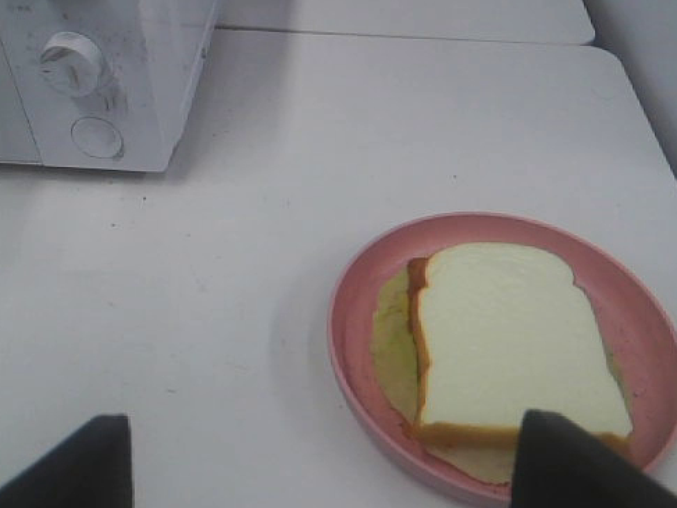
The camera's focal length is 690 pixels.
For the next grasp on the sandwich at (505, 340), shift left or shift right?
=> To center on the sandwich at (505, 340), the arm must translate right.
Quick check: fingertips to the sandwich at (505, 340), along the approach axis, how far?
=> For the fingertips to be even with the sandwich at (505, 340), the arm must advance 24.3 cm.
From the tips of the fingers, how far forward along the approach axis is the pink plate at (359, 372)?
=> Measured along the approach axis, the fingertips are short of the pink plate at (359, 372) by 26.2 cm.
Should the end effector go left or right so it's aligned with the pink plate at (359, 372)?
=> For alignment with the pink plate at (359, 372), the direction of travel is right.
